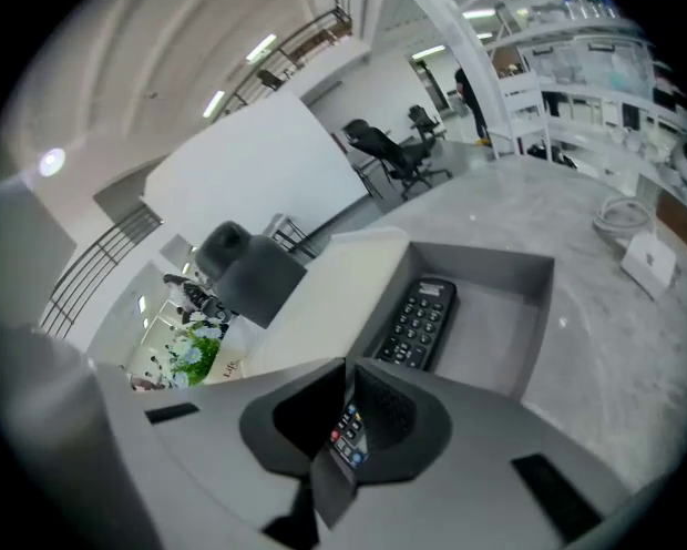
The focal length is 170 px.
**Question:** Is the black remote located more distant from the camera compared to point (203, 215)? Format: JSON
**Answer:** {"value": false}

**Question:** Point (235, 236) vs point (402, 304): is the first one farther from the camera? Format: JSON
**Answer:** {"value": true}

